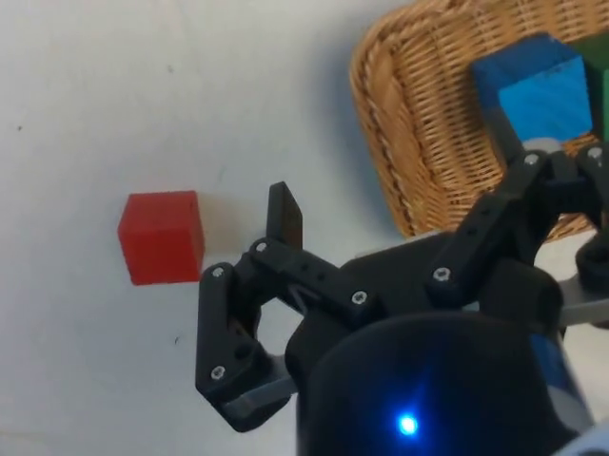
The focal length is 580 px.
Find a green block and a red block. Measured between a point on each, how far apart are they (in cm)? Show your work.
Green block: at (593, 47), depth ≈ 35.2 cm
Red block: at (159, 228), depth ≈ 39.5 cm
Difference across the image ≈ 29.4 cm
Depth difference = 39.5 − 35.2 = 4.3 cm
Straight-line distance = √(difference across the image² + depth difference²) = √(29.4² + 4.3²) = 29.7 cm
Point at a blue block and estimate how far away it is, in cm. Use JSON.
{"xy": [534, 80], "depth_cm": 32.8}
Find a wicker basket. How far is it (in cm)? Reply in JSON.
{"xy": [413, 89], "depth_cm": 38.1}
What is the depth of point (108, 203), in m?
0.44
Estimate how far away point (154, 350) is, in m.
0.53
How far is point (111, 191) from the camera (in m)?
0.43
